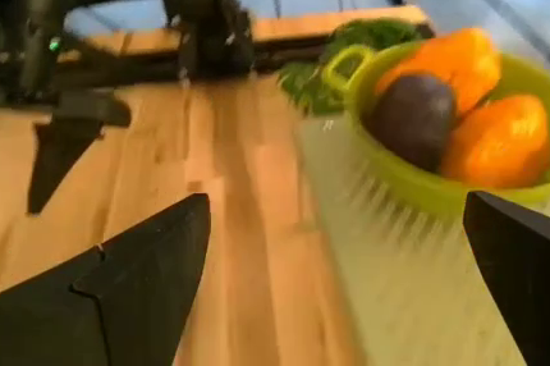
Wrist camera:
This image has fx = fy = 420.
To center on the green bowl seen at (x=435, y=193), the arm must translate right.
Along the tool axis, the green bowl seen at (x=435, y=193) sits beyond the tool tip by 105 mm.
